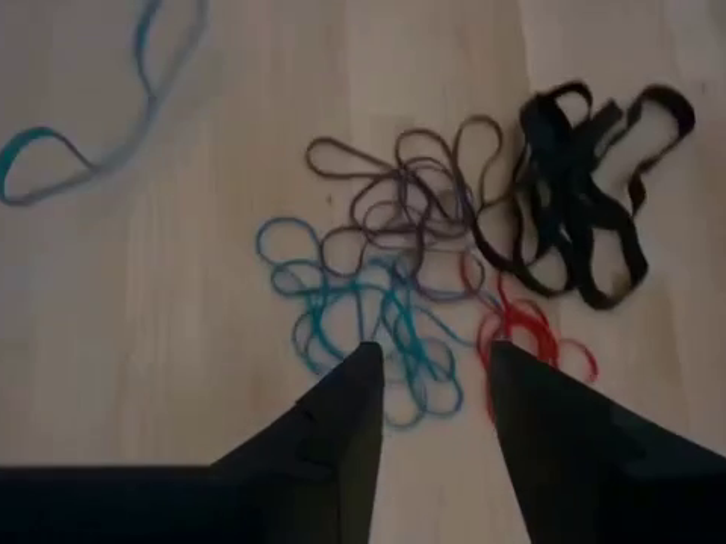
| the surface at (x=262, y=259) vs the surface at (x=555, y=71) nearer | the surface at (x=262, y=259) |
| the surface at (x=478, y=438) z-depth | 28.1cm |
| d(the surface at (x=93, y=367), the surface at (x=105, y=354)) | 0.9cm |
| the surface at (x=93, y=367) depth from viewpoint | 26.2cm |
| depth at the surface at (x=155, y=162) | 28.9cm |
